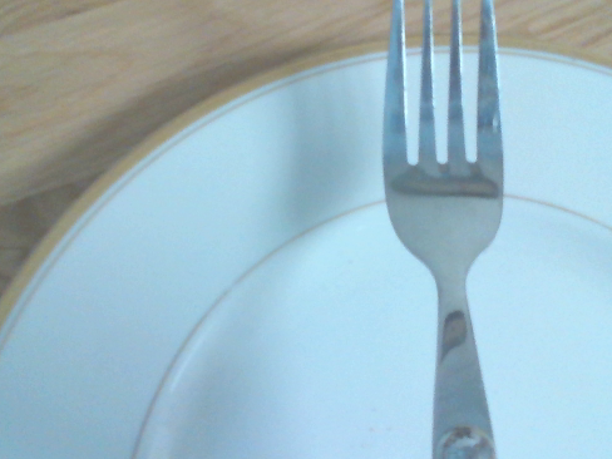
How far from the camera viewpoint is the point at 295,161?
0.642 ft

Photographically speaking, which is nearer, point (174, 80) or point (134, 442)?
point (134, 442)

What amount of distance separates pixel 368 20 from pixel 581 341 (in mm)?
110

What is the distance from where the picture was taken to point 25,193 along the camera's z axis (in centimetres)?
20.9

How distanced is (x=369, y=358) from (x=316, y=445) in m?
0.03

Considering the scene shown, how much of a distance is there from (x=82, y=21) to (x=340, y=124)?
0.09 metres

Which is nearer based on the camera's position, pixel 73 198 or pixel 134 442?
pixel 134 442

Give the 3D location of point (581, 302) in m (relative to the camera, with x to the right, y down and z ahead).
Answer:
(0.074, 0.020, 0.206)

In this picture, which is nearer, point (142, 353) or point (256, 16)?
point (142, 353)

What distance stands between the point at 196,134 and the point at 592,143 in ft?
0.34

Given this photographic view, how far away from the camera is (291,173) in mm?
195

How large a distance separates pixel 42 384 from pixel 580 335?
0.14 metres

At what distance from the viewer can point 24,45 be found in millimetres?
219

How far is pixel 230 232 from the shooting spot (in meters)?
0.19

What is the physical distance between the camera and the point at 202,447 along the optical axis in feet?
0.61

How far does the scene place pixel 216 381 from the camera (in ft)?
0.62

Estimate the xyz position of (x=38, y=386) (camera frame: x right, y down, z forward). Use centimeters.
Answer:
(-6.1, 3.6, 17.3)

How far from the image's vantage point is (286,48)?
8.86 inches

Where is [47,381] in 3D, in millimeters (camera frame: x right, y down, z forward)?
(-59, 35, 174)

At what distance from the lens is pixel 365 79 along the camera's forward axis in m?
0.20

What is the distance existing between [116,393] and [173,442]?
1.9 cm
